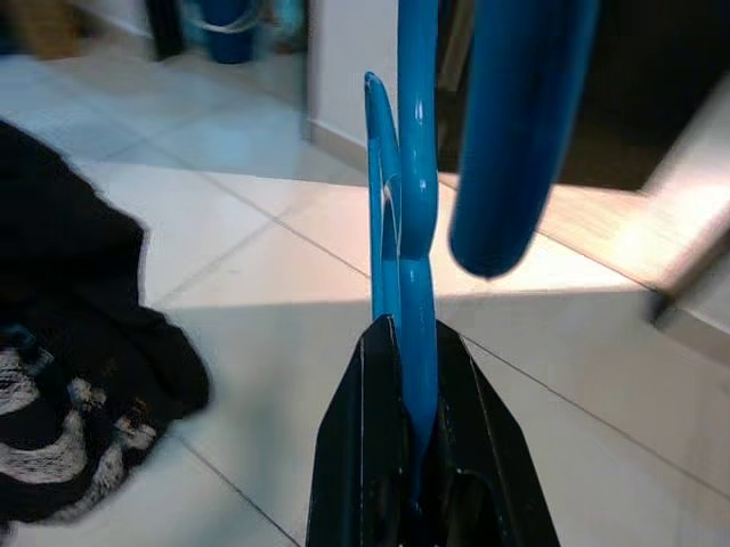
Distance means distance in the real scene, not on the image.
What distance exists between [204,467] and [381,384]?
838 millimetres

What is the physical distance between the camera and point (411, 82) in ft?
0.249

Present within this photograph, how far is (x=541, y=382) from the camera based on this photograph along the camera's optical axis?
94.9cm

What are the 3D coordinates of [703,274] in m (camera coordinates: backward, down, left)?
(-0.948, 0.012, -0.695)

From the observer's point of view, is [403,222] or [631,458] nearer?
[403,222]

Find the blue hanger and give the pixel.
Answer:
[413, 228]

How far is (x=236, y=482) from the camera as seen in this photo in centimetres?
78.4

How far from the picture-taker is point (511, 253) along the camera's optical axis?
7.4 cm

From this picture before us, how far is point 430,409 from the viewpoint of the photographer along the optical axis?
6.9 centimetres

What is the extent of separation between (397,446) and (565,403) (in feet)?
3.204

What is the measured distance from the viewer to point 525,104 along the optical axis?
2.42 inches

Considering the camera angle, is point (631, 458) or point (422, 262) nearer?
point (422, 262)

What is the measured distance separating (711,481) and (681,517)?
10.6 centimetres

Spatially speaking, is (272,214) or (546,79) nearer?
(546,79)

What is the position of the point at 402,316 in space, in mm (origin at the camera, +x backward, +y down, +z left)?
(-74, 8, -6)

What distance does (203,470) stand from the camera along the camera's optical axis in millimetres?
790

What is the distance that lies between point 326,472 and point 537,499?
29mm

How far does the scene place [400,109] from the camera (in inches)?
3.04
